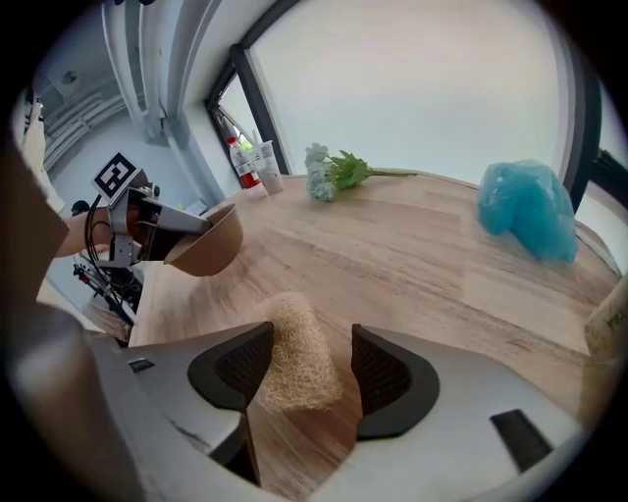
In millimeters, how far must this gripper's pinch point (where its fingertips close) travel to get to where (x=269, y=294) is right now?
71

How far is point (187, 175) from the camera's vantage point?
146.3 centimetres

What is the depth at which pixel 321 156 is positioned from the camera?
269 mm

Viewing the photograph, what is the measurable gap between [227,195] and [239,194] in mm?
1184

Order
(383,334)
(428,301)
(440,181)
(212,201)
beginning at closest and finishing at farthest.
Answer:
(383,334) → (428,301) → (440,181) → (212,201)

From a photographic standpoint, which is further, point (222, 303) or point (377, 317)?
point (222, 303)

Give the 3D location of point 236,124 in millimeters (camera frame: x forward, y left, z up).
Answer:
(1226, 853, 1384)

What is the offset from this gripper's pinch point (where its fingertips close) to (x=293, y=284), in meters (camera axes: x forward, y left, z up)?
(0.058, 0.016, 0.012)

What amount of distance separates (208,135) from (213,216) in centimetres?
179.6

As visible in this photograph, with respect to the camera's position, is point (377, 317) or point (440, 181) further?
point (440, 181)

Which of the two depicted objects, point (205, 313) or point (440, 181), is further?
point (440, 181)

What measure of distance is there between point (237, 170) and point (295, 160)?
2.223ft

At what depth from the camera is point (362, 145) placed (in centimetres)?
64.5

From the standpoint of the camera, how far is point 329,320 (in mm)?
124

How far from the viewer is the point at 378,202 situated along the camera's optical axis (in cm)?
24.8

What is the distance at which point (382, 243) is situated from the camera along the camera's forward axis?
0.174 m

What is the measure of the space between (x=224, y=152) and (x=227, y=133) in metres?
0.213

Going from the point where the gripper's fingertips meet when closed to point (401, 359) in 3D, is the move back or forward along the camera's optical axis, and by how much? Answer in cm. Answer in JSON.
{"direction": "back", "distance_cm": 5.8}

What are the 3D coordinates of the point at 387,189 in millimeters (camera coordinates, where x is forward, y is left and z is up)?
(278, -153, 124)

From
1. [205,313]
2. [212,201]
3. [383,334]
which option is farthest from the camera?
[212,201]

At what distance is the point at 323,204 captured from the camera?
297 mm

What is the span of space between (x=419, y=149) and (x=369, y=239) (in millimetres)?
652

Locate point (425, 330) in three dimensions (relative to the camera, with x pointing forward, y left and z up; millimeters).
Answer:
(92, -88, -65)

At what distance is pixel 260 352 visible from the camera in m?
0.078

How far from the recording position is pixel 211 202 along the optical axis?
1797 millimetres

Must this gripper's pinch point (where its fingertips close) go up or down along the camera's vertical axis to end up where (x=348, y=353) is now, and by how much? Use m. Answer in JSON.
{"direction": "down", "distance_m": 0.028}

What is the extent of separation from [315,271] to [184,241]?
193 millimetres
